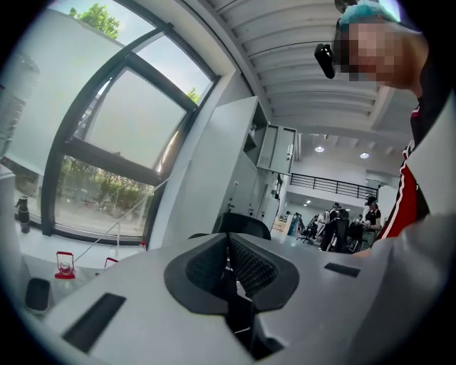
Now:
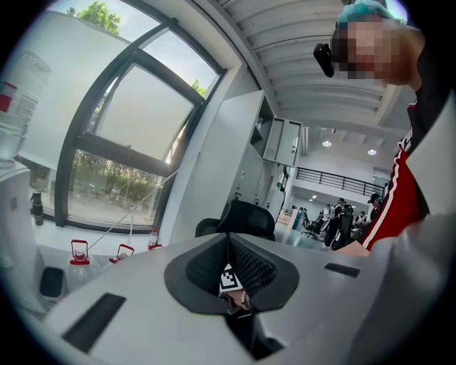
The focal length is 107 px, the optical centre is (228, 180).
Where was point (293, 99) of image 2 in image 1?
[287, 106]
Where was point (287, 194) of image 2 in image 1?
[281, 201]
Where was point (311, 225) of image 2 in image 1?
[307, 230]
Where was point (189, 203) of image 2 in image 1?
[179, 214]
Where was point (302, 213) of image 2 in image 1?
[297, 219]
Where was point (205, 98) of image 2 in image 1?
[198, 105]
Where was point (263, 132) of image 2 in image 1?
[257, 139]
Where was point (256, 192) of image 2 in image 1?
[250, 202]
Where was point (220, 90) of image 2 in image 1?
[213, 96]
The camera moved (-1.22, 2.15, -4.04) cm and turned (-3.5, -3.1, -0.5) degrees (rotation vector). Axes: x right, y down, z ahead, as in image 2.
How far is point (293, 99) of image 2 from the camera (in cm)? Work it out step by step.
Same point in image 1: (287, 106)
Lens distortion: too large to triangulate
Estimated depth ≈ 153.6 cm
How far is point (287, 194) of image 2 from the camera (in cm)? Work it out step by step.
Same point in image 1: (281, 201)
Lens distortion: small
With the camera's turn undone = (281, 201) rotated by (3.5, 3.1, 0.5) degrees = (288, 195)
Parallax in x = 288 - 287 = 1 px, too small to triangulate
Estimated depth ≈ 555.1 cm
